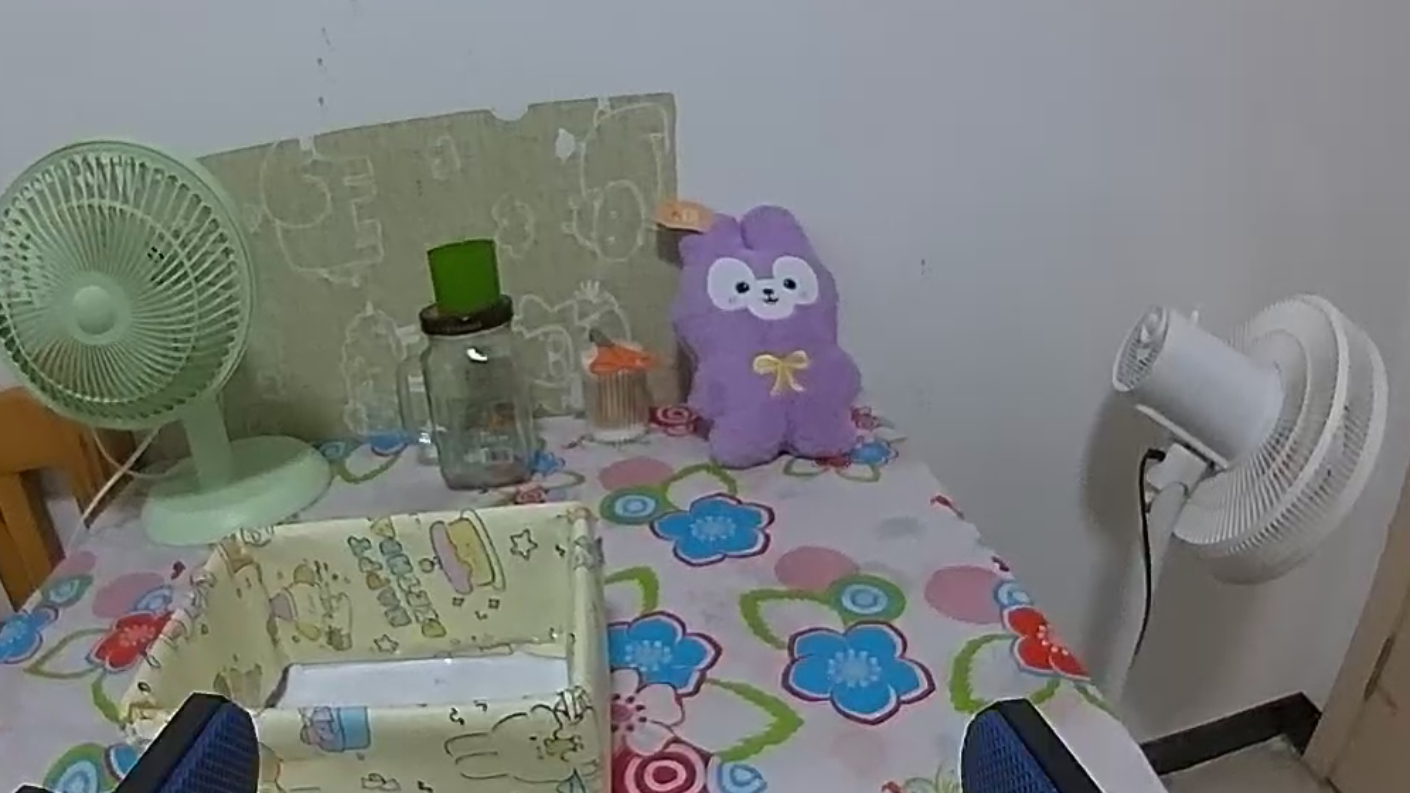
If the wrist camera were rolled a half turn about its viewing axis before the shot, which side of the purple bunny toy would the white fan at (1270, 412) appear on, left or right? left
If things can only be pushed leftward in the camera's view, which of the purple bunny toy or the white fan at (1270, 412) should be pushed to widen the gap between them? the purple bunny toy
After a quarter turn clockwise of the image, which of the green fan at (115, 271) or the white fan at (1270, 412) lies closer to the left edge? the white fan
